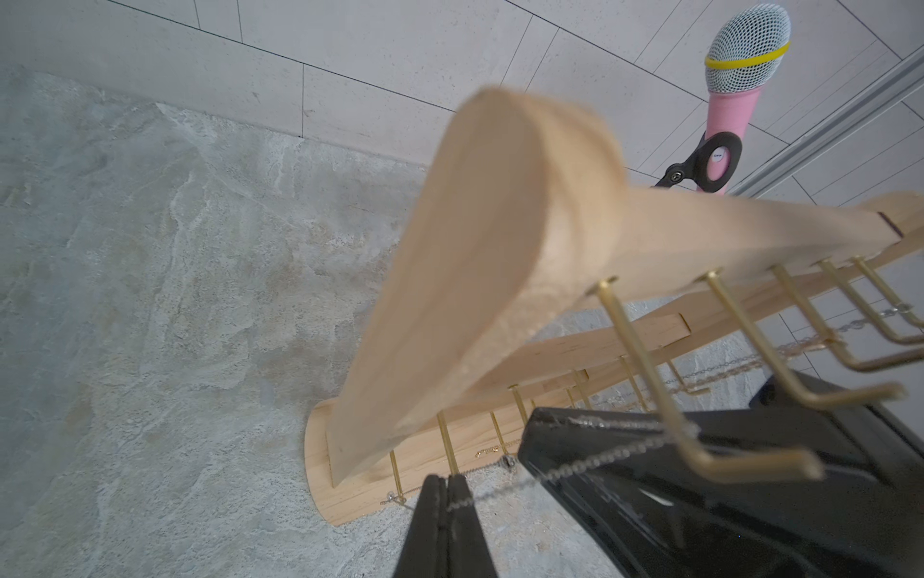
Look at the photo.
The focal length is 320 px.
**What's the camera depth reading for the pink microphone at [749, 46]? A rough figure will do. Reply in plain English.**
Maybe 10 inches.

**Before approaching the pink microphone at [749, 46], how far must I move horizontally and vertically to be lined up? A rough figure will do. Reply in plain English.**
Needs 9 inches to the right and 5 inches up to point at the pink microphone at [749, 46].

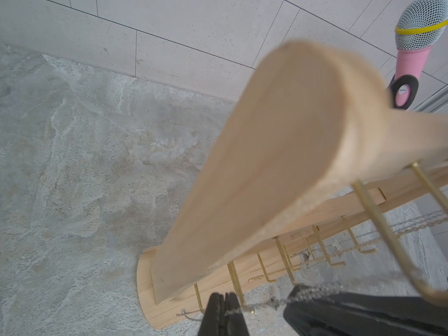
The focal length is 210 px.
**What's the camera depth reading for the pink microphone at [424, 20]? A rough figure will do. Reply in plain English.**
Maybe 10 inches.

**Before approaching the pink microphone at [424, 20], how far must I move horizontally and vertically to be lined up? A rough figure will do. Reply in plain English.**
Needs 9 inches to the right and 5 inches up to point at the pink microphone at [424, 20].

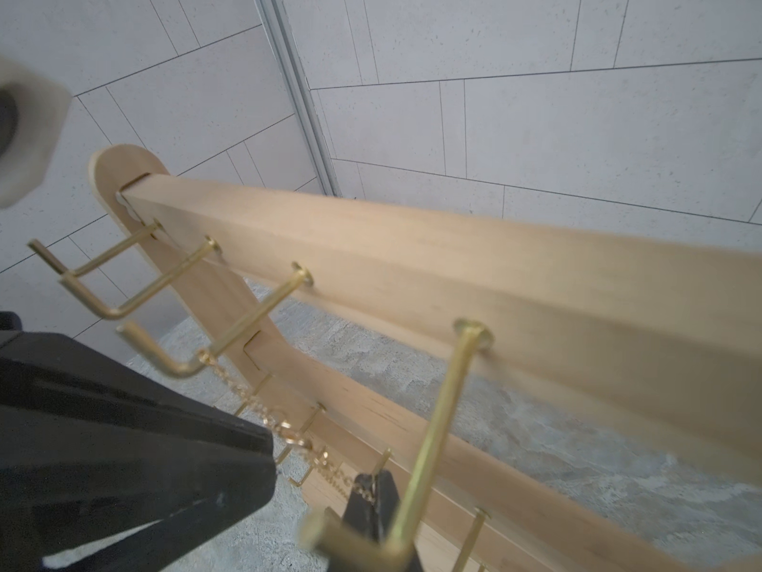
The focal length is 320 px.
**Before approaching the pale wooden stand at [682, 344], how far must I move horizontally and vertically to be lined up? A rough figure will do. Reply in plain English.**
Needs 1 inch to the right and 3 inches up to point at the pale wooden stand at [682, 344].

